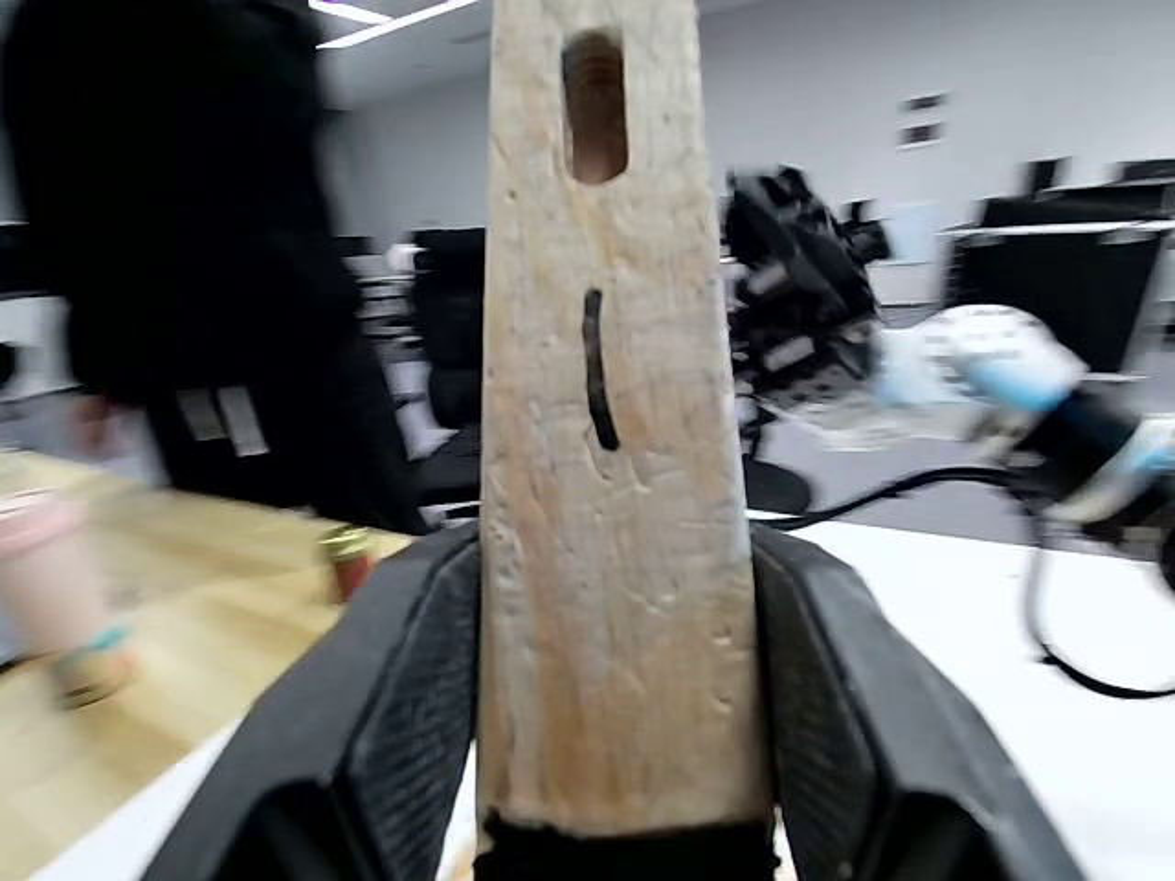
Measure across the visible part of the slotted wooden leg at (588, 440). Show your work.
Actual size ~ 3.8 cm
Edges: (483, 440), (737, 440)
Apparent size = 737 - 483 = 254 px
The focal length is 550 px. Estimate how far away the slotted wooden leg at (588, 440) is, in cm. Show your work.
Distance = focal length * actual size / apparent size = 550 * 3.8 / 254 = 8.2 cm
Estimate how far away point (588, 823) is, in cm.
7.3
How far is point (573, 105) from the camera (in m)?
0.096
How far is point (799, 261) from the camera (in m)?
0.211
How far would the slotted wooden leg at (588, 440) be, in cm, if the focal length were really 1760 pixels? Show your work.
Distance = focal length * actual size / apparent size = 1760 * 3.8 / 254 = 26.3 cm
